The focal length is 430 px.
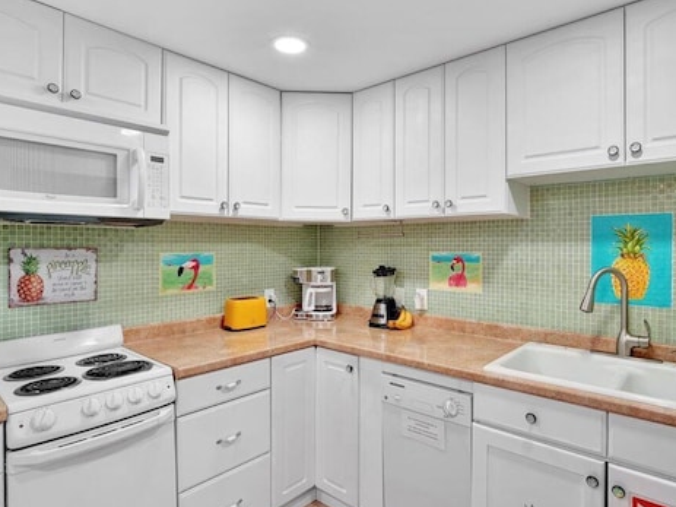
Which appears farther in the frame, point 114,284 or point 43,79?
point 114,284

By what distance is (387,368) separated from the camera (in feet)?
6.21

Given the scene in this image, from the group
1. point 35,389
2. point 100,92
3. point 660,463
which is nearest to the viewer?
point 660,463

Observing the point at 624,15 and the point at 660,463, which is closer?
the point at 660,463

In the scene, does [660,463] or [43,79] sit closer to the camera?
[660,463]

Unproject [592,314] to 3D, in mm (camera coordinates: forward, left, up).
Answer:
(1851, -1130, -272)

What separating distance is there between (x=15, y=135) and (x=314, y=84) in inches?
53.7

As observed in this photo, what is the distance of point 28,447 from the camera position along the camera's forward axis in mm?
1352

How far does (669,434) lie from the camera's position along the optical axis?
119cm

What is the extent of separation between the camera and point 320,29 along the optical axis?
175 cm

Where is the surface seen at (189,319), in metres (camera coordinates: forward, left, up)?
(2.38, 0.80, -0.36)

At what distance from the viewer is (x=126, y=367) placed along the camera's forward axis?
1.69m

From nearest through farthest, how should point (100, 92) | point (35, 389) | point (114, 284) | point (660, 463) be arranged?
point (660, 463) < point (35, 389) < point (100, 92) < point (114, 284)

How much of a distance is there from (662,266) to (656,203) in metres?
0.26

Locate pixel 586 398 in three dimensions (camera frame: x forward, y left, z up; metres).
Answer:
(1.33, -0.79, -0.46)

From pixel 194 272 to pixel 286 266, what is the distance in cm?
65

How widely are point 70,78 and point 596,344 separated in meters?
2.40

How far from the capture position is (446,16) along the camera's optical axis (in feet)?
5.34

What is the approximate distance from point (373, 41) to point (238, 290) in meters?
1.56

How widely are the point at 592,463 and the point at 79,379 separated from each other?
5.82ft

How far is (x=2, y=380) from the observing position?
1592mm

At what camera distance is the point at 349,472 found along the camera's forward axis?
2.06 m

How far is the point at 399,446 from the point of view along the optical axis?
1.87 meters
